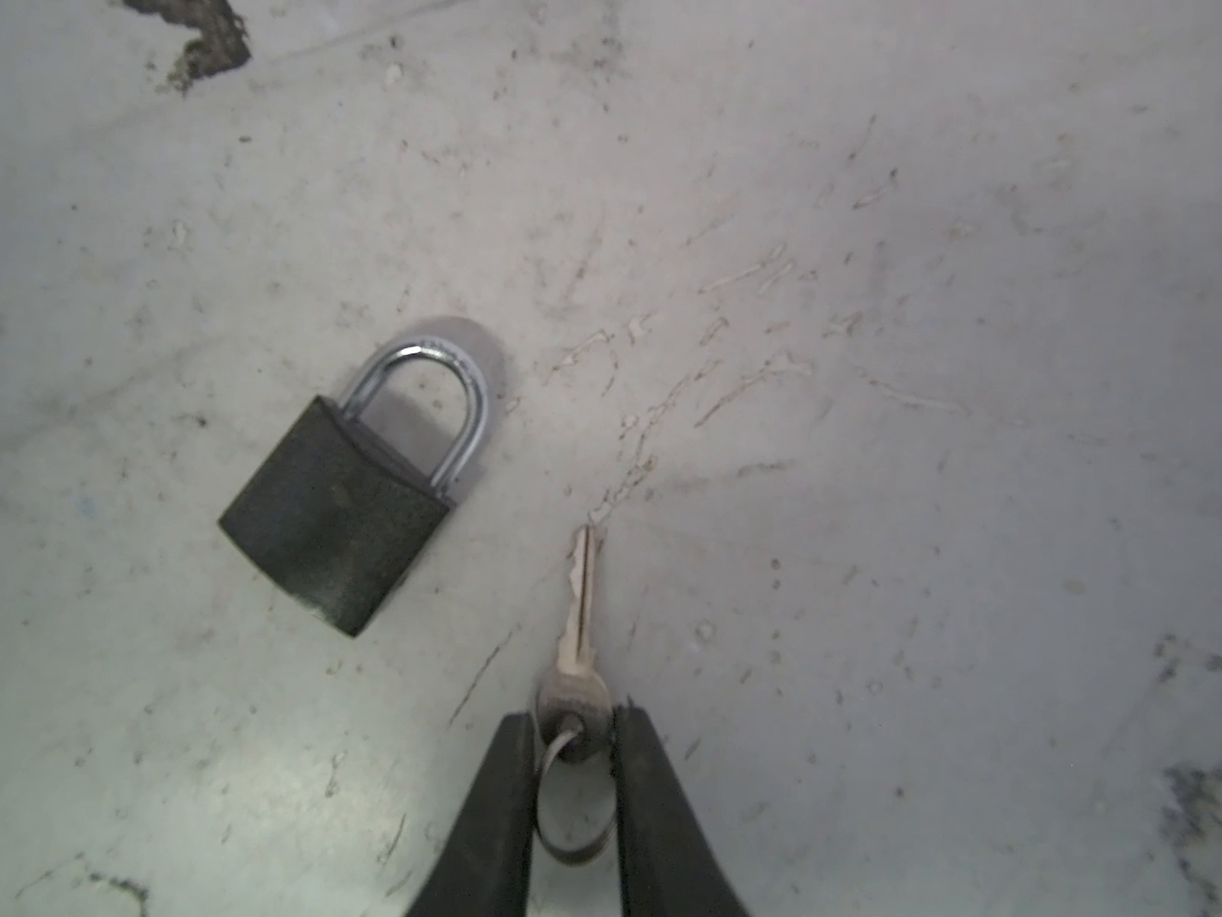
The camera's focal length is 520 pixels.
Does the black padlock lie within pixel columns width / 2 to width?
No.
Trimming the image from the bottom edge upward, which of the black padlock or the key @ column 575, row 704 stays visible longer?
The black padlock.
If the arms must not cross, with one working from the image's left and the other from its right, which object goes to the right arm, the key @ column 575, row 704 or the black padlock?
The key.
